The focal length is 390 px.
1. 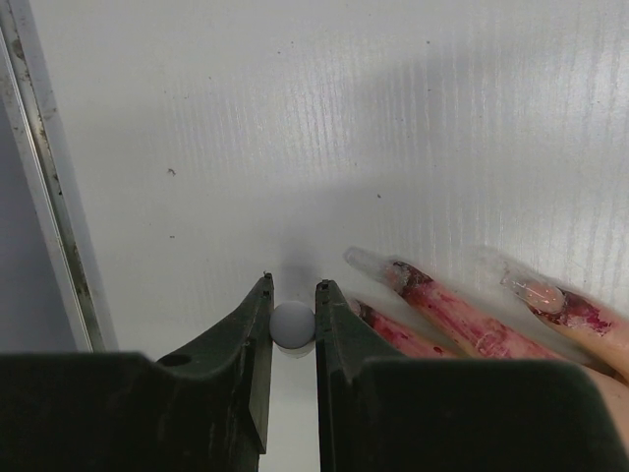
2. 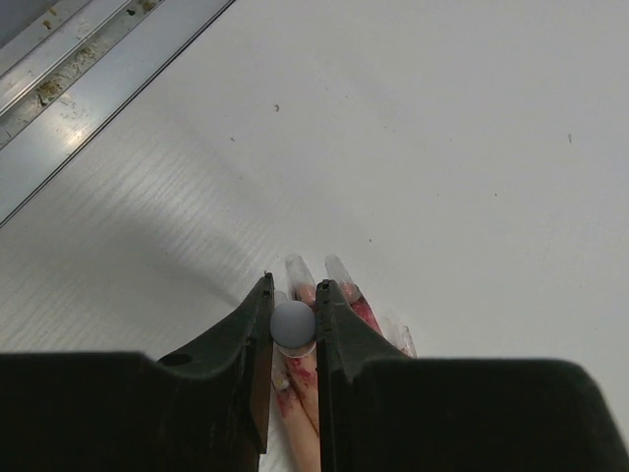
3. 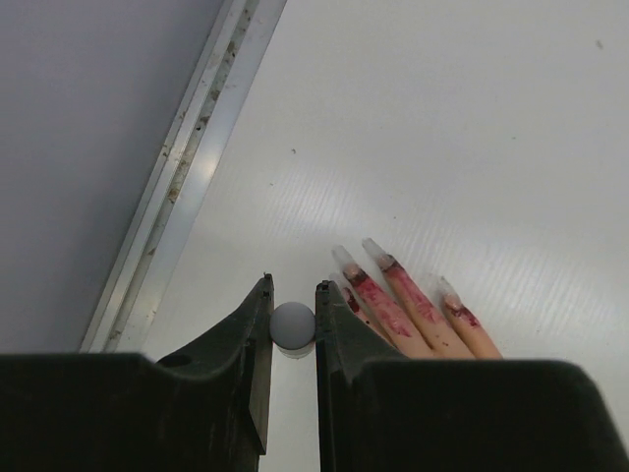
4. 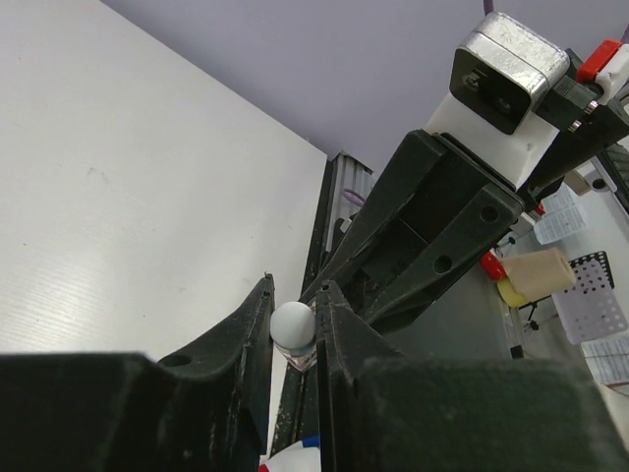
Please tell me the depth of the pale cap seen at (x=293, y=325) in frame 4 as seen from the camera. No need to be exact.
121 millimeters

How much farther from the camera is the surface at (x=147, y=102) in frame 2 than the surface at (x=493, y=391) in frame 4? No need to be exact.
136 millimeters

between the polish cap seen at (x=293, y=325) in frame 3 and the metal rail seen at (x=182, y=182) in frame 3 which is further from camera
the metal rail

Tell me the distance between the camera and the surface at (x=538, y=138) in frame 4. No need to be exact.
185 millimeters

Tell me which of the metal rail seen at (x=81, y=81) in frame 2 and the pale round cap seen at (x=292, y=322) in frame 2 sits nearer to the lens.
the pale round cap

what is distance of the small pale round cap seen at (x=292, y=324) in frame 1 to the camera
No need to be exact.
118 millimeters

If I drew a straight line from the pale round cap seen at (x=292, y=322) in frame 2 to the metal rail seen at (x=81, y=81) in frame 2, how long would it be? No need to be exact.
147 millimeters

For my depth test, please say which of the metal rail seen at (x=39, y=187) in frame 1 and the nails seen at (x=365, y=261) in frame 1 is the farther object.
the metal rail

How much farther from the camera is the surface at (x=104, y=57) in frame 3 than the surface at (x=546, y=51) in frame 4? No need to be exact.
60 millimeters

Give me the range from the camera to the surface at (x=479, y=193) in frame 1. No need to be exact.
144 millimeters

